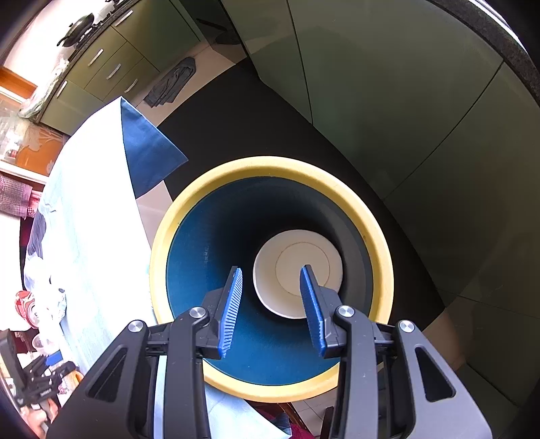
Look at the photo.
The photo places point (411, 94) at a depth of 9 inches.
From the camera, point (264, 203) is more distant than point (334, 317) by 6 inches.
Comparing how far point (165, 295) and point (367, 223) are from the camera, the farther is point (165, 295).
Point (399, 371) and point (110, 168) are 13 inches apart.
